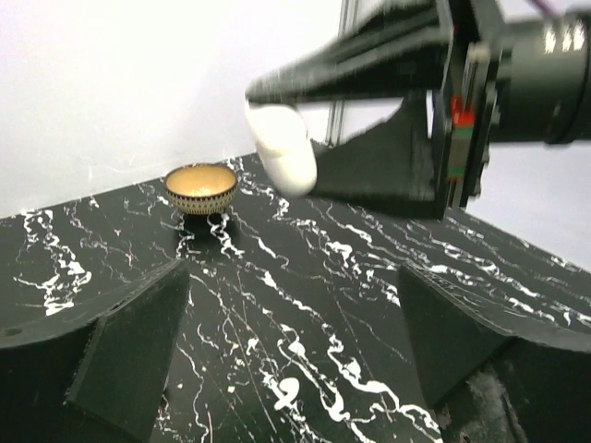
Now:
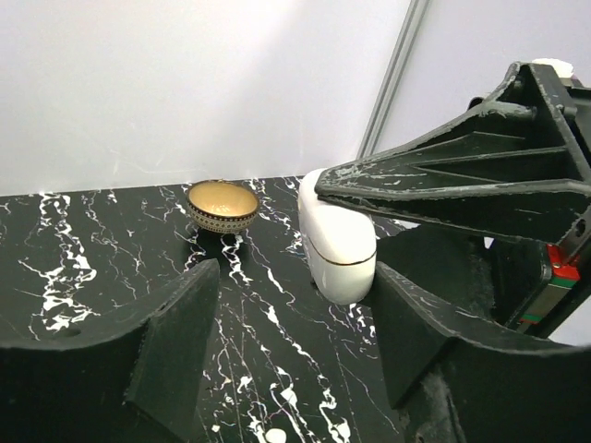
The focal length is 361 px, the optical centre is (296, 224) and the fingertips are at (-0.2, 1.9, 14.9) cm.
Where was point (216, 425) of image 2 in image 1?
[231, 387]
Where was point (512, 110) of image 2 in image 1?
[411, 1]
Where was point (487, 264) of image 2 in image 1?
[427, 148]
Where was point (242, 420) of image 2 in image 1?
[255, 377]
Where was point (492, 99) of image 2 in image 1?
out of view
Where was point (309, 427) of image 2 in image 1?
[320, 372]
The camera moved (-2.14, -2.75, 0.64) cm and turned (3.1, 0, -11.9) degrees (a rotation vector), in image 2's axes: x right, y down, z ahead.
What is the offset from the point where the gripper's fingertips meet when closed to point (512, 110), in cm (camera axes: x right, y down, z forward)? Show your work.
Same point in image 1: (411, 1)
Lens distortion: small
Corrected for the turn = (411, 1) rotated by (-3.1, 0, 11.9) degrees = (448, 54)
Parallax in x = 448 - 512 = -64 px
Pixels from centre = 448 - 296 = 152 px
Depth = (focal length · move right - pixels from centre · move ahead) / parallax = (361 · (-2.14) - 152 · 0.64) / (-64) = (-772.54 - 97.28) / (-64) = -869.82 / (-64) = 13.6 cm
Right of the camera = (x - centre x) · depth / focal length = (512 - 296) · 13.6 / 361 = 8.1 cm
Down from the camera = (y - centre y) · depth / focal length = (110 - 224) · 13.6 / 361 = -4.3 cm
From the fingertips = (right, down, depth) - fingertips = (8.1, -4.3, 13.6) - (-0.2, 1.9, 14.9) = (8.3, -6.2, -1.3) cm
Between the fingers? no
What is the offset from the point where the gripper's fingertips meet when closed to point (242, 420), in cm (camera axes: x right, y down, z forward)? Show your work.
Same point in image 1: (255, 377)
Lens distortion: small
Corrected for the turn = (255, 377) rotated by (-3.1, 0, 11.9) degrees = (221, 388)
Parallax in y = 388 - 420 = -32 px
Pixels from centre = 388 - 224 = 164 px
Depth = (focal length · move down - pixels from centre · move ahead) / parallax = (361 · (-2.75) - 164 · 0.64) / (-32) = (-992.75 - 104.96) / (-32) = -1097.71 / (-32) = 34.3 cm
Right of the camera = (x - centre x) · depth / focal length = (242 - 296) · 34.3 / 361 = -5.1 cm
Down from the camera = (y - centre y) · depth / focal length = (420 - 224) · 34.3 / 361 = 18.6 cm
From the fingertips = (right, down, depth) - fingertips = (-5.1, 18.6, 34.3) - (-0.2, 1.9, 14.9) = (-4.9, 16.7, 19.4) cm
Between the fingers? no
